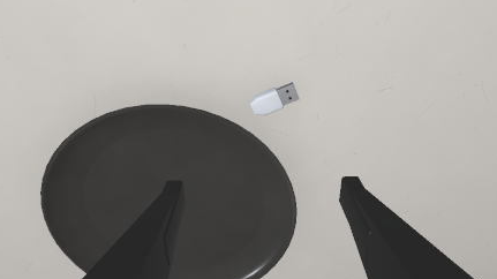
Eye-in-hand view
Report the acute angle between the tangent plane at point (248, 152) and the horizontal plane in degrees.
19°
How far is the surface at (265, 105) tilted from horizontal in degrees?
1°
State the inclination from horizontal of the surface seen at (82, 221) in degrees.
18°
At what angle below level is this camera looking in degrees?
62°
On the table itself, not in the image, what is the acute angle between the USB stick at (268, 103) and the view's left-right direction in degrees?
23°
